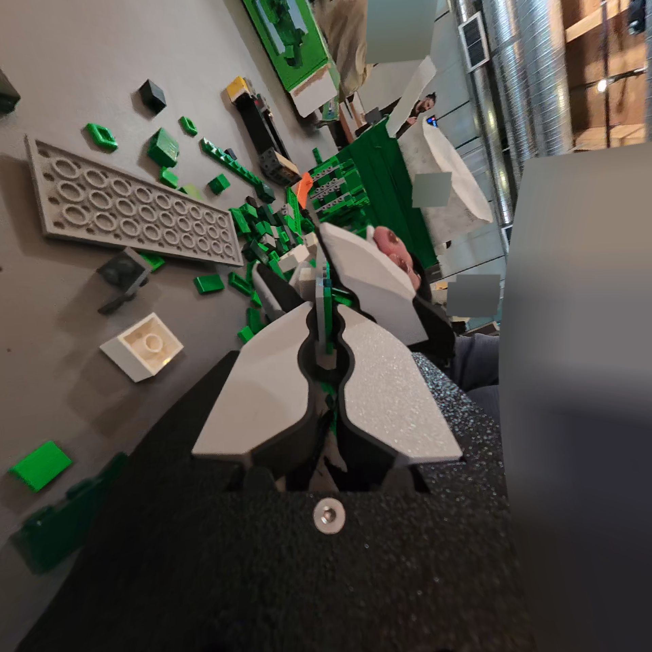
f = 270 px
1. ok so the point at [348, 344] and the point at [257, 202], which one is further away from the camera in this shot
the point at [257, 202]
2. ok so the point at [288, 260] and the point at [310, 358], which one is further away from the camera in this shot
the point at [288, 260]
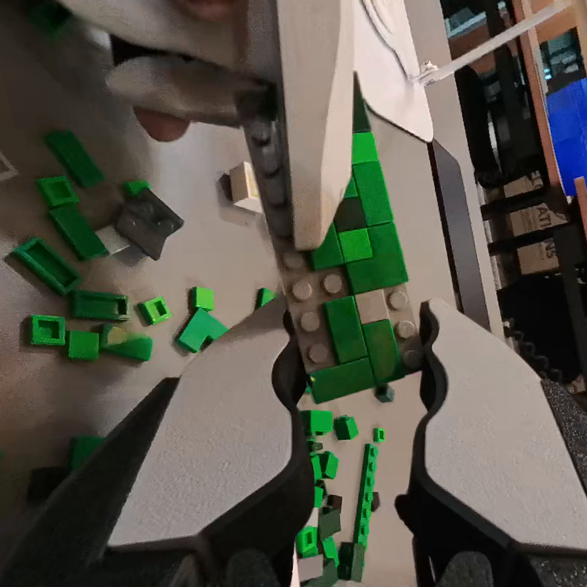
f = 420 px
3. ok so the point at [252, 237] and the point at [80, 308], which one is further away from the camera in this shot
the point at [252, 237]
4. ok so the point at [223, 181] and the point at [221, 83], which one is further away from the camera in this shot
the point at [223, 181]
